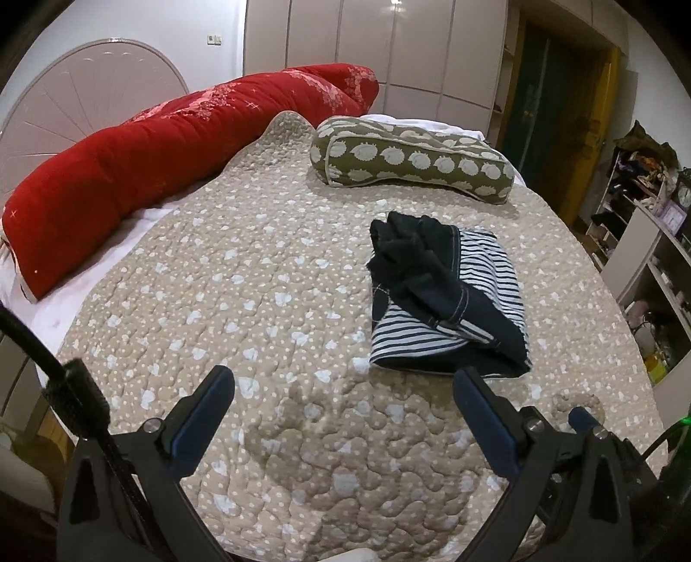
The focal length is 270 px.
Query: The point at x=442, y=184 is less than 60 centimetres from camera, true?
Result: yes
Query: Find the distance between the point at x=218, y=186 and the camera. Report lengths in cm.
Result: approximately 42.5 centimetres
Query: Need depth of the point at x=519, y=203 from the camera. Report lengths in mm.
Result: approximately 501 millimetres
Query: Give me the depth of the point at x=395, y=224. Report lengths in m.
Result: approximately 0.219 metres
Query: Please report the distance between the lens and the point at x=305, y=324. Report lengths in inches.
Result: approximately 9.2 inches
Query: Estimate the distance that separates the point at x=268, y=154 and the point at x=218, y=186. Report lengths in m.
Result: approximately 0.169 metres
